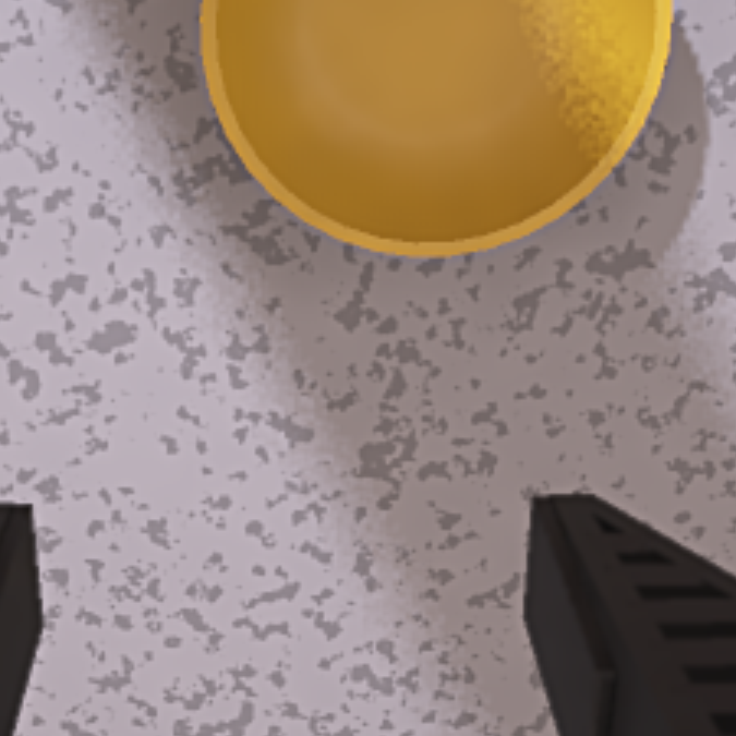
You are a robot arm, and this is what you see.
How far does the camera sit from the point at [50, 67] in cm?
26.5 centimetres
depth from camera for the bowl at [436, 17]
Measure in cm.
26.1 centimetres
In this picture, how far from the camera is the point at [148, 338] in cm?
29.2 centimetres
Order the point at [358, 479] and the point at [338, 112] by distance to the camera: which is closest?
the point at [338, 112]
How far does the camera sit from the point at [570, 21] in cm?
25.9 centimetres
